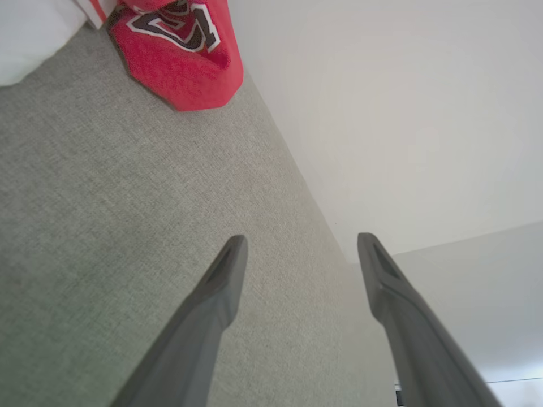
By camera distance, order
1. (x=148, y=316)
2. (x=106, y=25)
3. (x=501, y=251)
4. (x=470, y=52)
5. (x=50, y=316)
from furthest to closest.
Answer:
(x=501, y=251) → (x=470, y=52) → (x=106, y=25) → (x=148, y=316) → (x=50, y=316)

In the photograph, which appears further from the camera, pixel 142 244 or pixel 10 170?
pixel 142 244

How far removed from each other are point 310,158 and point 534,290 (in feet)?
2.709

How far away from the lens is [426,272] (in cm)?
79.3

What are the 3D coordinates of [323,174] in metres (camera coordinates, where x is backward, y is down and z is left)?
(-0.676, -0.070, -0.129)

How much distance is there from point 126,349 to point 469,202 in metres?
0.750

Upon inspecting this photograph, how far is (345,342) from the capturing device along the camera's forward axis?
348 millimetres

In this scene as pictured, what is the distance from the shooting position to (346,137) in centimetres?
61.0

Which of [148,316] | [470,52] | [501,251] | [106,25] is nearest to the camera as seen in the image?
[148,316]

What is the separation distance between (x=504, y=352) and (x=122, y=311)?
1.267 meters

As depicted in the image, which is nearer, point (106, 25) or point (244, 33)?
point (106, 25)

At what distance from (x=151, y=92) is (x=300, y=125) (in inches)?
18.07

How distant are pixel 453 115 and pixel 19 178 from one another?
65.0 centimetres

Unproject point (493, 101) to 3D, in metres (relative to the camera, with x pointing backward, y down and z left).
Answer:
(-0.496, -0.205, -0.437)

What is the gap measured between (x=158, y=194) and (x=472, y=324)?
1129mm

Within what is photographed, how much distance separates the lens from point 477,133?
53.6cm

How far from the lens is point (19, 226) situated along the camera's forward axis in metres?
0.116

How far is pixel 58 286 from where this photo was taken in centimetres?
12.1

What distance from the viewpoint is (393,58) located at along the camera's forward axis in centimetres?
50.3

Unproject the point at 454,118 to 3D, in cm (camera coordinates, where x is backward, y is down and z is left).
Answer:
(-53.3, -17.7, -37.8)

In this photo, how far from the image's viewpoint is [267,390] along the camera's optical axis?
202 millimetres

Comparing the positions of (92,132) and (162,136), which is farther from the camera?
(162,136)

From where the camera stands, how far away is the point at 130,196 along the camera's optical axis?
15.9 centimetres
